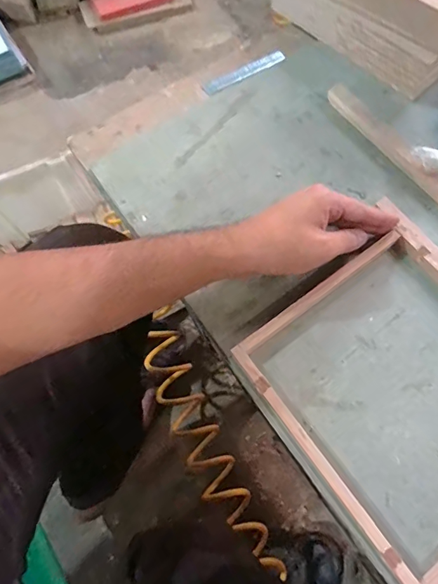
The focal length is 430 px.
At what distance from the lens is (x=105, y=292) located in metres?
0.303

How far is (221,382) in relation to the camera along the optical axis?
32.54 inches

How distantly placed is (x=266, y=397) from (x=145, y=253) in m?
0.138

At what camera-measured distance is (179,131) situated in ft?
1.436

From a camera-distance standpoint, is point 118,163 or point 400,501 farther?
point 118,163

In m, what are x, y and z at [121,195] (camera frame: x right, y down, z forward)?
(-0.091, -0.092, 0.418)

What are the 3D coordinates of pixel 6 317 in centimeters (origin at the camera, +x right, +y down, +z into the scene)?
(-13.2, 1.5, 29.0)

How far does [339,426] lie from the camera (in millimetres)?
325

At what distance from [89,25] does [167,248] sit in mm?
1200

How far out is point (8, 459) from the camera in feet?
1.384

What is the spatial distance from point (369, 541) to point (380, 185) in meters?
0.299

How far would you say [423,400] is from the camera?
32.5cm

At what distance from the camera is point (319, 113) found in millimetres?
442

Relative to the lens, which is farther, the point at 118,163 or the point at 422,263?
the point at 118,163

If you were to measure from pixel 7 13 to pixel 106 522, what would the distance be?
1.320 metres

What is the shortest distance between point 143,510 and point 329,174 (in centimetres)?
63.4

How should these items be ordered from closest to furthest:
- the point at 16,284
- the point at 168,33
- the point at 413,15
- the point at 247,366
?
the point at 16,284 → the point at 247,366 → the point at 413,15 → the point at 168,33

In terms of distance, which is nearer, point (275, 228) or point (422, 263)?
point (275, 228)

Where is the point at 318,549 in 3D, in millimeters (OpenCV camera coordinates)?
(159, 401, 687)

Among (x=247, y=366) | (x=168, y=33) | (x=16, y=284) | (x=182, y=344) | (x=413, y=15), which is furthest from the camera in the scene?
(x=168, y=33)

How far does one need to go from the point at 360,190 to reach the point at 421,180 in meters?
0.058

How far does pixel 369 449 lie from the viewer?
0.317m

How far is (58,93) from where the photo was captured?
1.162m
